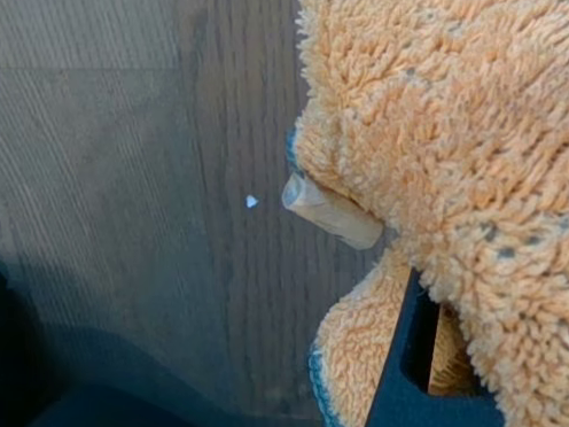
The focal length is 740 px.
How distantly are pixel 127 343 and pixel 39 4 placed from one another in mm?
232

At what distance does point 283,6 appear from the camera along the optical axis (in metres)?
0.414

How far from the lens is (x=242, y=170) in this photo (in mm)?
468

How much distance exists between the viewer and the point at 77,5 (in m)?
0.447

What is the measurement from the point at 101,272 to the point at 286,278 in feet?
0.405

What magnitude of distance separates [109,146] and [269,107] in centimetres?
10.5

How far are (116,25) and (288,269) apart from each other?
177mm

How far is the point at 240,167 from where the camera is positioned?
46.8 centimetres

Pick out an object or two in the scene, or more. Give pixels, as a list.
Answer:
- orange fuzzy cloth (554, 122)

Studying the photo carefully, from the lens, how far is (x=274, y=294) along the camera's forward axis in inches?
19.83

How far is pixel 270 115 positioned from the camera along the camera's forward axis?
1.464 feet

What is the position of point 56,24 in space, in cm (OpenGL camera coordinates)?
(-12.4, 10.7, -45.6)

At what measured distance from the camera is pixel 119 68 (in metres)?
0.458

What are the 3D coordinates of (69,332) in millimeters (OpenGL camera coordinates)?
(-142, -81, -561)

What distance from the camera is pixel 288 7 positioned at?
413mm
